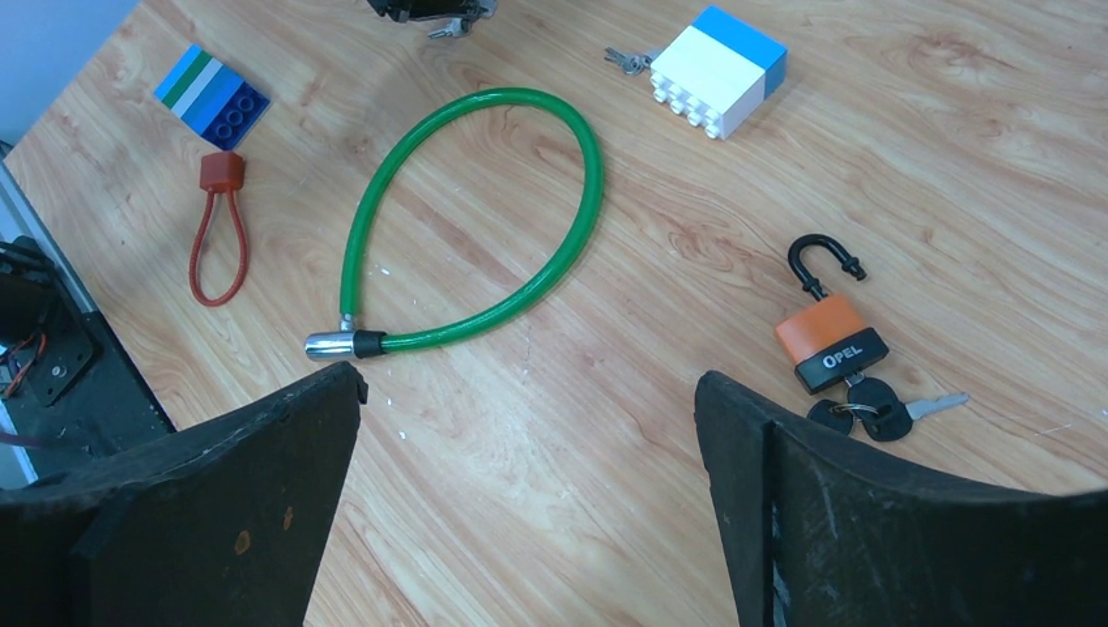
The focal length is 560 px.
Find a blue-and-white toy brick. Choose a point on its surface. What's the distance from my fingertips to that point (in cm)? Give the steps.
Where the fingertips would meet: at (525, 378), depth ≈ 14.9 cm
Blue-and-white toy brick: at (717, 72), depth ≈ 35.5 cm
Ahead = object depth − fingertip depth = 35.5 − 14.9 = 20.6 cm
Right of the fingertips ≈ 11.4 cm
Down from the fingertips ≈ -17.0 cm
Straight-line distance = √(ahead² + right² + down²) = √(20.6² + 11.4² + (-17.0)²) = 29.0 cm
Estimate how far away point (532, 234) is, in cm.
40.1
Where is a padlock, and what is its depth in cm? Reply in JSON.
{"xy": [832, 345], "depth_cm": 30.0}
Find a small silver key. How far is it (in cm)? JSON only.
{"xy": [921, 408], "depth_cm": 29.8}
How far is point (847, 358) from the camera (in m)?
0.295
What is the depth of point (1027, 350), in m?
0.292
